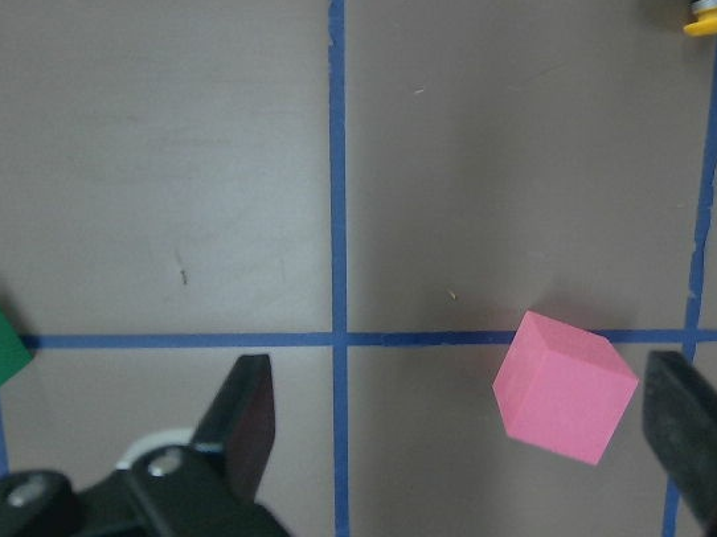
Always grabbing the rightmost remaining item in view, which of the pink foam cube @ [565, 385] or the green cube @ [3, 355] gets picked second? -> The green cube.
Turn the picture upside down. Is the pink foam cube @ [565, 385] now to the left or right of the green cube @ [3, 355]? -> Left.
